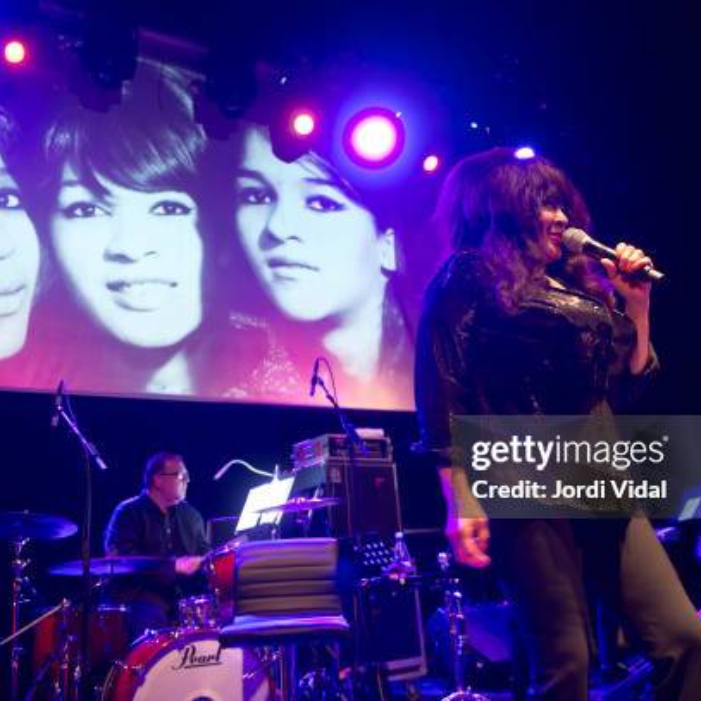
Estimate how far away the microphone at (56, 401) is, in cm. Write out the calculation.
Edges: (61, 381), (53, 428)
Physical size parallel to the image plane ≈ 21.7 cm
Apparent size = √((61 - 53)² + (428 - 381)²) = 48 px
Focal length ≈ 860 px
Depth = focal length × physical size / apparent size = 860 × 21.7 / 48 = 388.8 cm
